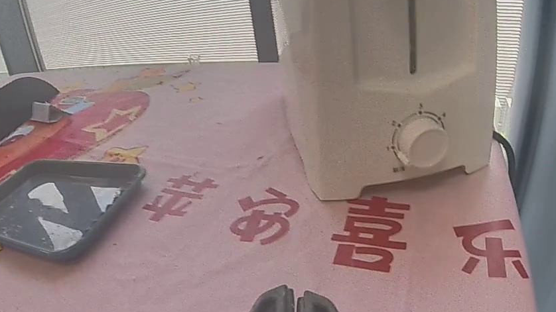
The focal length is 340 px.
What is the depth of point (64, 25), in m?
1.28
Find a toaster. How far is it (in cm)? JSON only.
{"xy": [385, 20], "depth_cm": 18.3}
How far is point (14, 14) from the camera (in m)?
1.35
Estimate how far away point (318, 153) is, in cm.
21.3
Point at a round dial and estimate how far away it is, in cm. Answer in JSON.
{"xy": [420, 144], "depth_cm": 19.7}
